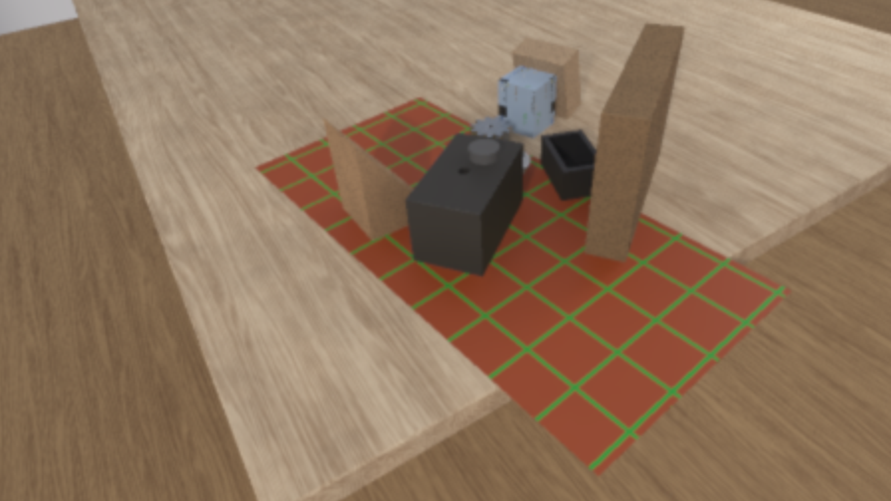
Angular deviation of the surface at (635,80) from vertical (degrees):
90
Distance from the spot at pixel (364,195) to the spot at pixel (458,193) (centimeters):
9.7
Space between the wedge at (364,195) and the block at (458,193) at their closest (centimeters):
0.8
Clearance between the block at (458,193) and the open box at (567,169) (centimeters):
4.1
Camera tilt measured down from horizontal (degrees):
41
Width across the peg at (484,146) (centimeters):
3.0
